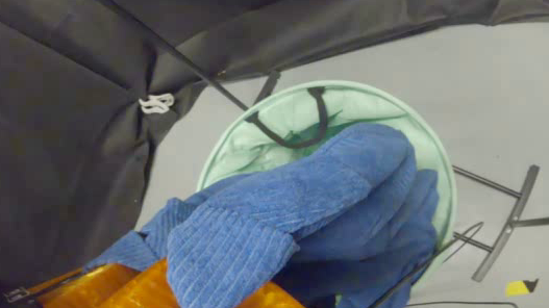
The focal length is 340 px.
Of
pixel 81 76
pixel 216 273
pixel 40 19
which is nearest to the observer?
pixel 216 273

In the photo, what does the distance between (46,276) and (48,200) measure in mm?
324

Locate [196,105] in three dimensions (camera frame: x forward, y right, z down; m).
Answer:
(1.143, -0.273, -0.193)

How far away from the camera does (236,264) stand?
0.114 meters

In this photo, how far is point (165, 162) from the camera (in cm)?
113.8

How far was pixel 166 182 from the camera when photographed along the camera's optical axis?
43.81 inches

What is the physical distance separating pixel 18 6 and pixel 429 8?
108.7cm

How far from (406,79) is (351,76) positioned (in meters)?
0.151

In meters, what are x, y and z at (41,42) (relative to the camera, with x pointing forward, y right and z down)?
(0.806, -0.720, -0.396)

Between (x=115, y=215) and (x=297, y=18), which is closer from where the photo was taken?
(x=297, y=18)

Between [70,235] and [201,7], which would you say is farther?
[70,235]

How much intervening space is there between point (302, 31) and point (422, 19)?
0.302 m

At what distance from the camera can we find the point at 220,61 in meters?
0.921

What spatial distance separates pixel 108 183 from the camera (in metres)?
1.060

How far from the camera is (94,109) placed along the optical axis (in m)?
0.999

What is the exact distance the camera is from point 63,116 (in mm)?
912

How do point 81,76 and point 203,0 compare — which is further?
point 81,76

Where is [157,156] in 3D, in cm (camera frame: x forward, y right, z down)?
(116.6, -42.2, 1.5)

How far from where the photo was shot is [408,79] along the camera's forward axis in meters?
0.772

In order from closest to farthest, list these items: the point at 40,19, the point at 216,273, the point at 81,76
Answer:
the point at 216,273
the point at 40,19
the point at 81,76

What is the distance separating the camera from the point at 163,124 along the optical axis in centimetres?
115.9

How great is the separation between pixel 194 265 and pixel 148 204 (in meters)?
1.098

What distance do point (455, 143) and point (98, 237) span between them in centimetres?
115.0
